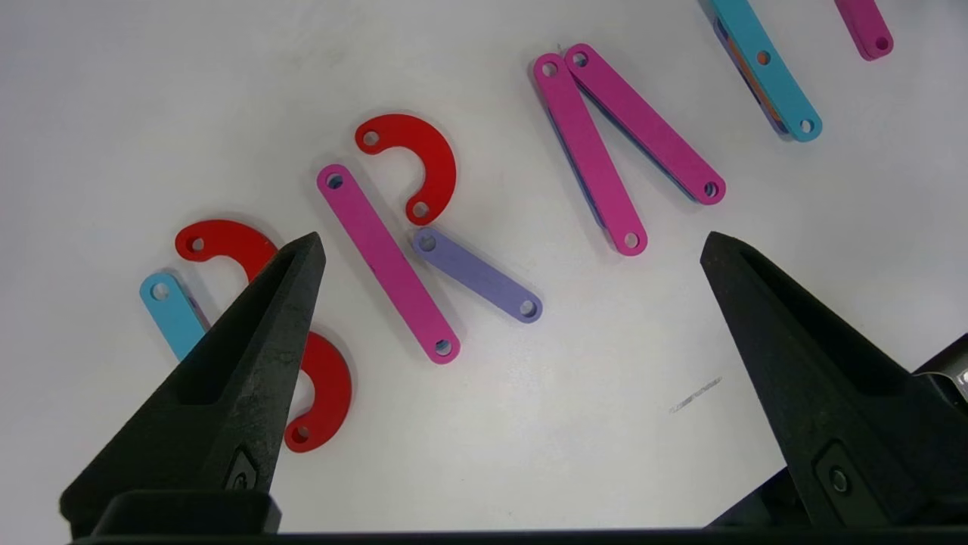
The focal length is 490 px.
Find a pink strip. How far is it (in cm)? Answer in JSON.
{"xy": [337, 186], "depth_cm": 28.2}
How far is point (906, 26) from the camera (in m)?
0.32
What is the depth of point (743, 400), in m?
0.31
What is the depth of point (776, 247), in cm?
31.2
